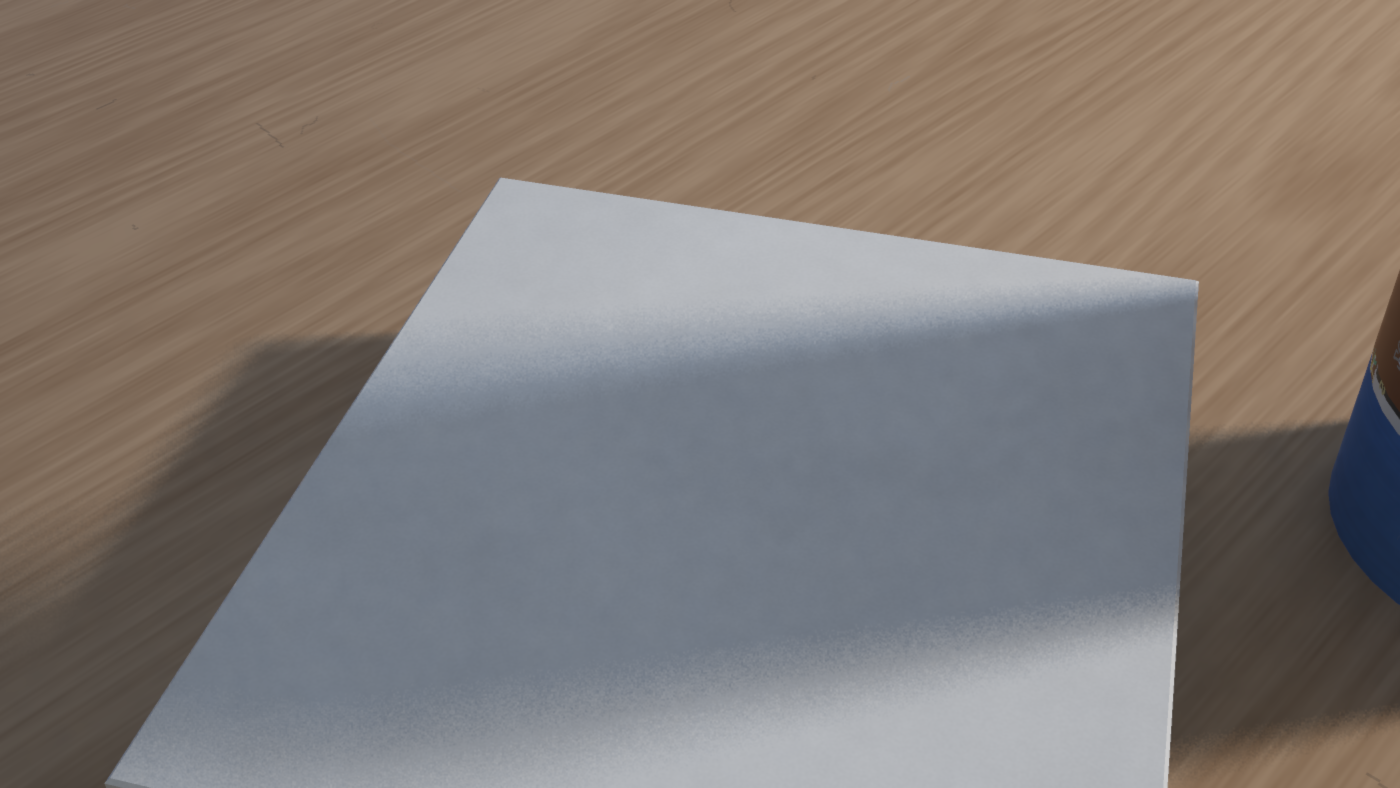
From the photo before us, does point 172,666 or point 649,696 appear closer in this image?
point 649,696

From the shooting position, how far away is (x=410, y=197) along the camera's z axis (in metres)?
0.509

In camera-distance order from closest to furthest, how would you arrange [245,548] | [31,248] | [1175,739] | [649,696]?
[649,696] < [1175,739] < [245,548] < [31,248]

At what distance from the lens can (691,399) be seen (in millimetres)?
359

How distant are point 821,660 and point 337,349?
20.2cm

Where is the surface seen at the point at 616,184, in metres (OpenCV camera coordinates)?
(-0.026, -0.066, 0.514)

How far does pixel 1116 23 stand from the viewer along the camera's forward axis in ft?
1.943

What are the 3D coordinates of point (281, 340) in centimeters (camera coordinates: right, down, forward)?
(-11.6, -1.5, 45.5)

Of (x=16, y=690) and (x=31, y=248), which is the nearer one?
(x=16, y=690)

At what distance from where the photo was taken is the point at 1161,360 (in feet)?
1.211

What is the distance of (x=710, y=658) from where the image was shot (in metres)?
0.304

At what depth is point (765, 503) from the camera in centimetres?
33.5

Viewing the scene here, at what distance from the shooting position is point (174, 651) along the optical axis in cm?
37.0

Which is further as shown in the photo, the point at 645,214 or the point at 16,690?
the point at 645,214

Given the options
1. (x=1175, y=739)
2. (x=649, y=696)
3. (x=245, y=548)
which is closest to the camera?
(x=649, y=696)

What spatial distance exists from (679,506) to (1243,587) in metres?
0.142

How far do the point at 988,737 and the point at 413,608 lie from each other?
11.0 centimetres

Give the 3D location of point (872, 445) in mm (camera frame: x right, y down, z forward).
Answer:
(37, 11, 348)

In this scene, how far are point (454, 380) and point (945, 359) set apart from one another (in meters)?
0.110

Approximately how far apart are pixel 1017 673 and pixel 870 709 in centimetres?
2.9

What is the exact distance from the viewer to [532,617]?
31.2 cm

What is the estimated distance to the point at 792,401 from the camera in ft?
1.177

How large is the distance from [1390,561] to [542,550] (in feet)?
0.647
